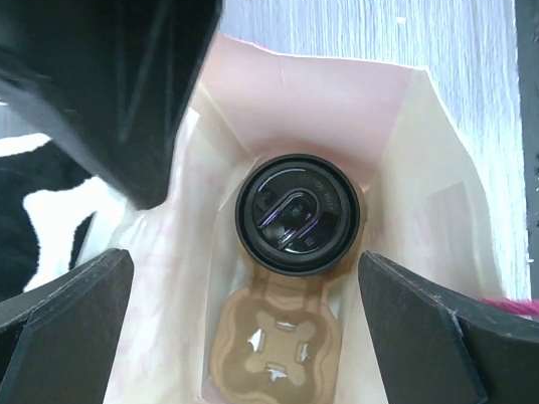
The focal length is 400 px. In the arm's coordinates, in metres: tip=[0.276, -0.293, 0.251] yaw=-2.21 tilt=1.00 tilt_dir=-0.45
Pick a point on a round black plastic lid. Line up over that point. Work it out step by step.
Round black plastic lid: at (298, 205)
Going straight down, the gripper lands at: (296, 255)
Offset right in the picture: about 0.001 m
Offset up in the picture: about 0.034 m
Picture right, in the arm's axes = (cos(yaw), sin(yaw)) = (cos(-2.21), sin(-2.21)) = (-0.597, -0.803)
Picture up, in the arm's axes = (-sin(yaw), cos(yaw)) = (0.803, -0.597)
Move = offset right * picture right + offset up * picture up = 0.001 * (-0.597, -0.803) + 0.034 * (0.803, -0.597) = (0.027, -0.021) m
Goal = tip + move = (0.276, -0.293) + (0.027, -0.021) = (0.303, -0.314) m
Length of the move = sqrt(0.027^2 + (-0.021)^2) = 0.034 m
Already lined up (within 0.02 m)? 0.034 >= 0.02, so no
